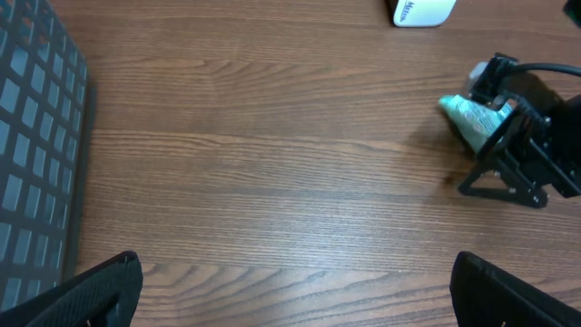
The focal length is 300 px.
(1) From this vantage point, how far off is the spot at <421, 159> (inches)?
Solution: Around 15.0 inches.
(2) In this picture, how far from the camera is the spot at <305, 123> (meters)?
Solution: Somewhere near 0.395 meters.
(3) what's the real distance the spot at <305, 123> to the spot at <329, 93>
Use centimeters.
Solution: Best guess: 6.2 centimeters.
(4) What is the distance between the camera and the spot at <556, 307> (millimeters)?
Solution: Roughly 61 millimeters.
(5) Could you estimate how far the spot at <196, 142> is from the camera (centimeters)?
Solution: The camera is 37.8 centimeters from the spot at <196, 142>.
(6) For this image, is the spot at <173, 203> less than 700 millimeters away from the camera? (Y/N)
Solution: Y
